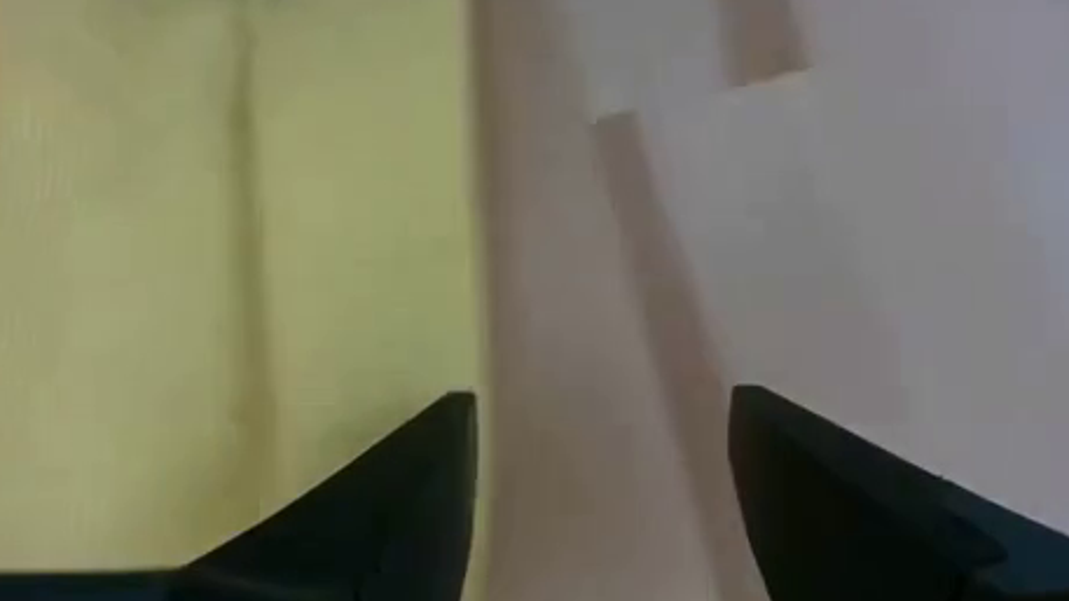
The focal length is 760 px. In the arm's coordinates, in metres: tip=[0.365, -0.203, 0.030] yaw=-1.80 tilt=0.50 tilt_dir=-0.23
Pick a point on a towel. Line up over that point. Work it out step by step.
Towel: at (195, 263)
Going straight down, the gripper lands at: (583, 417)
Offset right in the picture ~ -0.071 m
Offset up in the picture ~ 0.029 m
Picture right, in the arm's axes = (cos(yaw), sin(yaw)) = (cos(-1.80), sin(-1.80)) = (-0.227, -0.974)
Picture up, in the arm's axes = (-sin(yaw), cos(yaw)) = (0.974, -0.227)
Move = offset right * picture right + offset up * picture up = -0.071 * (-0.227, -0.974) + 0.029 * (0.974, -0.227) = (0.044, 0.063) m
New position = tip + move = (0.365, -0.203) + (0.044, 0.063) = (0.409, -0.140) m
Distance to move = sqrt(0.044**2 + 0.063**2) = 0.077 m
Lined up before the move (within 0.02 m)? 0.077 >= 0.02, so no
